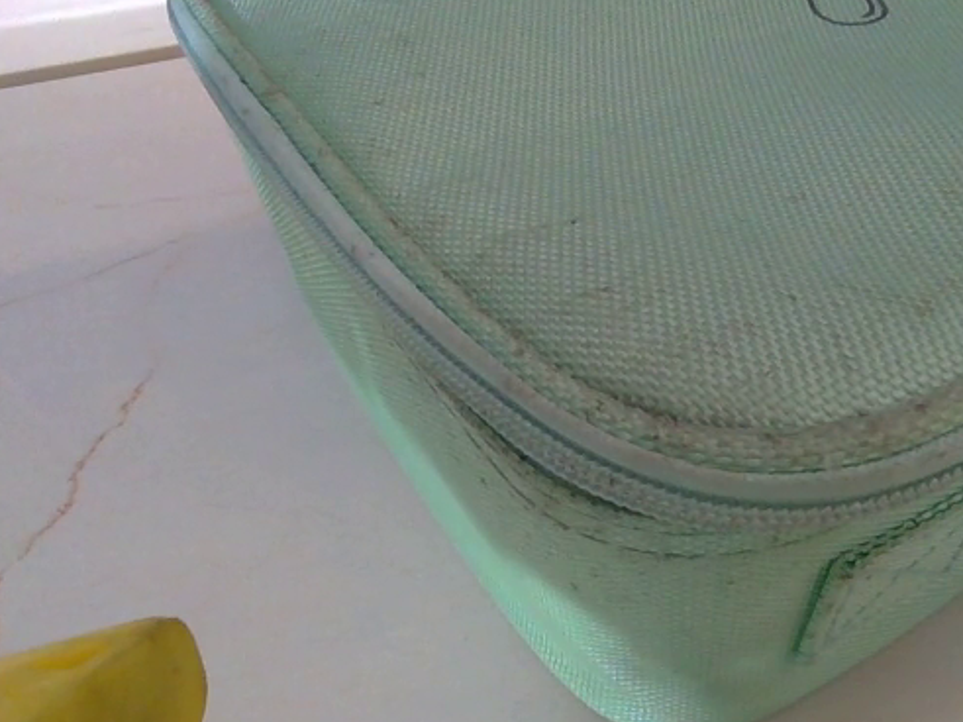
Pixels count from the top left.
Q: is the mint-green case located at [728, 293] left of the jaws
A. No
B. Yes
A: A.
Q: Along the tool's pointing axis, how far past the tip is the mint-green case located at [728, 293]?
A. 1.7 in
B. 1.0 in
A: B.
